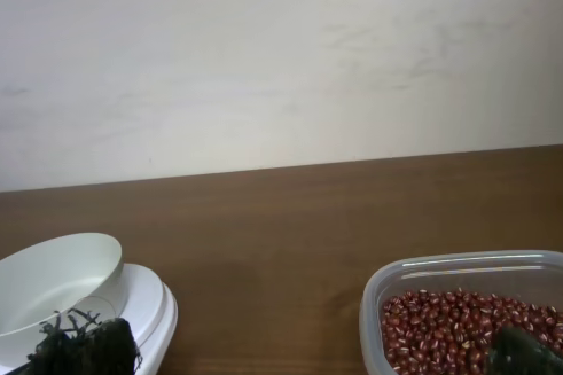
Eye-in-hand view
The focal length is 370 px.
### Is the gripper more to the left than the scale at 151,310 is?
no

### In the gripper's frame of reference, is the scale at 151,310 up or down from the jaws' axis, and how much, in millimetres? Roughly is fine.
down by 137 mm

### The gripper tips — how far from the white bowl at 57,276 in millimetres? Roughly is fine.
335 mm

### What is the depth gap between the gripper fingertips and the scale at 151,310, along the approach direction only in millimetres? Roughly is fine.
174 mm

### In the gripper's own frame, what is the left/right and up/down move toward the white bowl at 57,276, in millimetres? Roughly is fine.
left by 235 mm; down by 126 mm

